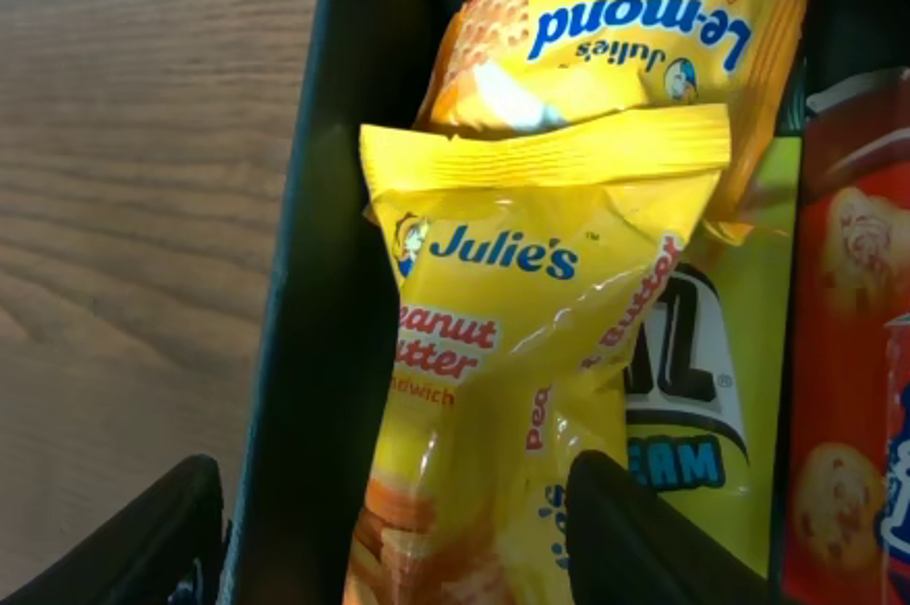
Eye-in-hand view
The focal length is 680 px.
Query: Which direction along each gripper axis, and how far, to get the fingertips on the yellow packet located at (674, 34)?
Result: 1.8 inches right / 2.3 inches up / 1.6 inches forward.
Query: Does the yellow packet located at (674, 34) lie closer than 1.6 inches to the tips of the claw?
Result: No.
